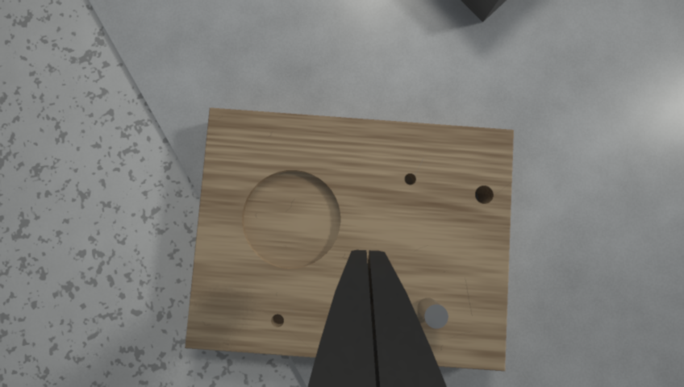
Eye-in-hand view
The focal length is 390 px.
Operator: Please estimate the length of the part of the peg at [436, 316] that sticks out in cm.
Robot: 1.4 cm
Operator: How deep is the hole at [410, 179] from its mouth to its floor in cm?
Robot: 0.8 cm
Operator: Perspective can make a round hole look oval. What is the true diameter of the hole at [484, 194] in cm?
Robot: 0.8 cm
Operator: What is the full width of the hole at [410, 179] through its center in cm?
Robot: 0.5 cm
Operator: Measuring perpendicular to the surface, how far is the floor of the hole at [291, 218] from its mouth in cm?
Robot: 0.4 cm
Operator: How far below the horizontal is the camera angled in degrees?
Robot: 85 deg
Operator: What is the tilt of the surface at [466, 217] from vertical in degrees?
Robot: 90 deg
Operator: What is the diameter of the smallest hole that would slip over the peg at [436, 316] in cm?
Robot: 0.9 cm
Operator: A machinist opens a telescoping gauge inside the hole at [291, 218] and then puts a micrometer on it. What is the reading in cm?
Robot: 4.2 cm
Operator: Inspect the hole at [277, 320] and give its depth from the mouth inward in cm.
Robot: 0.6 cm
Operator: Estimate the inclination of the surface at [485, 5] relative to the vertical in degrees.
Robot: 0 deg
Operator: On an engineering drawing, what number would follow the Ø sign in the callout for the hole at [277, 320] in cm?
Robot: 0.5 cm
